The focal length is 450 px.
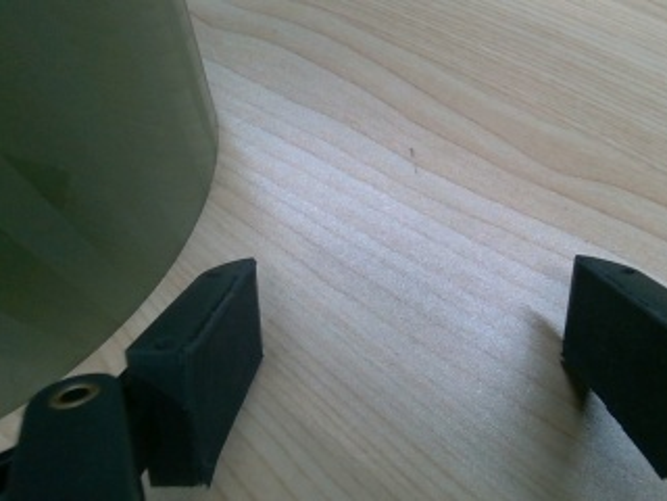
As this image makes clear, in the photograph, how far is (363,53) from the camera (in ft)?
0.515

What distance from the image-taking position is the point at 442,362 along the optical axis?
10.1 centimetres

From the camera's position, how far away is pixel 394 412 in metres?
0.097

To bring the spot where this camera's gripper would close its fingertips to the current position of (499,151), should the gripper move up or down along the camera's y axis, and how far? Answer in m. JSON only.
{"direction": "up", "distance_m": 0.036}

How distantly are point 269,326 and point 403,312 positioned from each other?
3.2cm

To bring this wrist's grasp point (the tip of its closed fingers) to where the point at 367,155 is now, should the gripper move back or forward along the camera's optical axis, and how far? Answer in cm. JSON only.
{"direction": "forward", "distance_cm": 2.2}

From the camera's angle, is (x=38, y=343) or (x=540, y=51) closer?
(x=38, y=343)

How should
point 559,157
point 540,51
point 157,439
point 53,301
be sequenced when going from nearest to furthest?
point 157,439
point 53,301
point 559,157
point 540,51

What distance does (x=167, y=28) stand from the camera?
0.097m

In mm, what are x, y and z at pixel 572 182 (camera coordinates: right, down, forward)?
(68, -19, 123)

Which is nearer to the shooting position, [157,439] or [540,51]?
[157,439]

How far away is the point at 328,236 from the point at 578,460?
0.076m

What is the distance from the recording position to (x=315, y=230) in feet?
0.400

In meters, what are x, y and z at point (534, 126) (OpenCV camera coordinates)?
(0.062, -0.038, 0.134)

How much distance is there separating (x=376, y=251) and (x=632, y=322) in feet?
0.207

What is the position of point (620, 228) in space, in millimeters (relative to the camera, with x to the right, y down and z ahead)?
(76, -6, 114)

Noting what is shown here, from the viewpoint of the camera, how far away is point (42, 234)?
84 millimetres

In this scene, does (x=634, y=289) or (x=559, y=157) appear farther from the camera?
(x=559, y=157)

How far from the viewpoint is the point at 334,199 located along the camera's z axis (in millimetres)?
127

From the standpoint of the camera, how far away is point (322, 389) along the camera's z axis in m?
0.101

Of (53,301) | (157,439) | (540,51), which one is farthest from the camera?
(540,51)

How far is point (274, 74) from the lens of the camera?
0.155 metres

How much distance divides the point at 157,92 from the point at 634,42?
0.517 ft

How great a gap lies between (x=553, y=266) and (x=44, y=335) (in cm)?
11.6

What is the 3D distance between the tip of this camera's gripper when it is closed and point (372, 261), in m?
0.010

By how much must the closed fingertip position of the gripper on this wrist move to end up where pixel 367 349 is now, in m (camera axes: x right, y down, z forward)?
(-0.010, 0.016, -0.007)

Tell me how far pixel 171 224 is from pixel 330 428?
0.062 m
